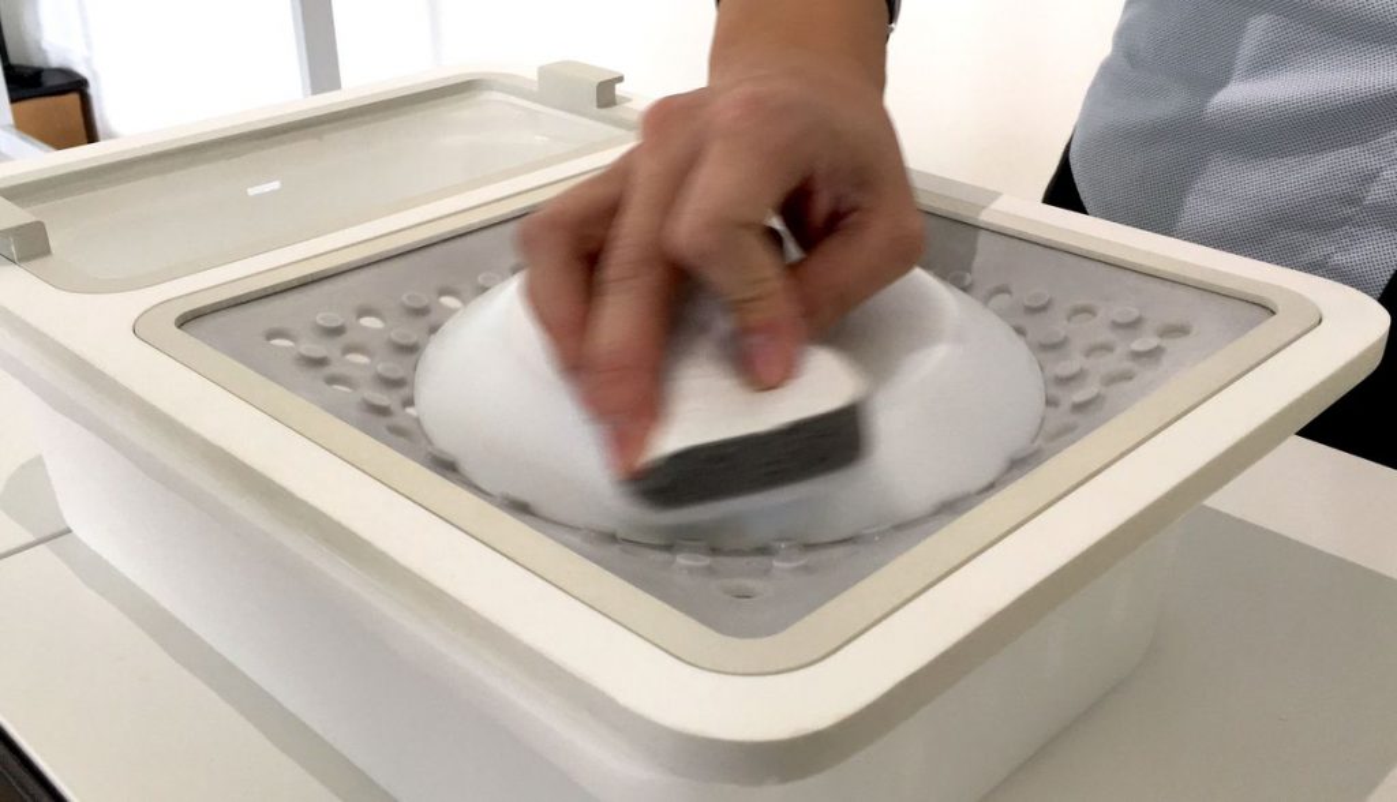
Prompt: Distance of the lid hinge seen at 577,85 from the lens? In cm, please. Spell it out.
Response: eighty-five centimetres

Prompt: So how far away from us is pixel 573,221 in this picture? In cm, please. Spell it out.
Response: fifty-eight centimetres

Prompt: Along the viewing direction, how far away is pixel 1300,667? In cm, please. Spell it out.
Response: sixty-three centimetres

